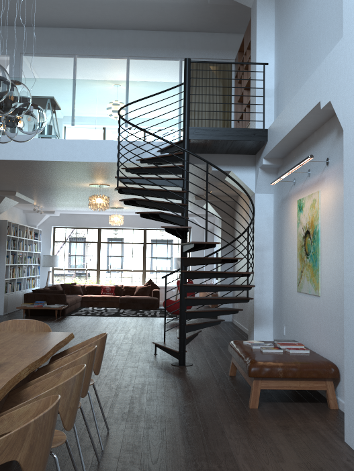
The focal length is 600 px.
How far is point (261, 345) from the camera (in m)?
6.82
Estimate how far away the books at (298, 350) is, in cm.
656.5
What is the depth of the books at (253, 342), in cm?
716.0
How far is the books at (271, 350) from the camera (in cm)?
658.1
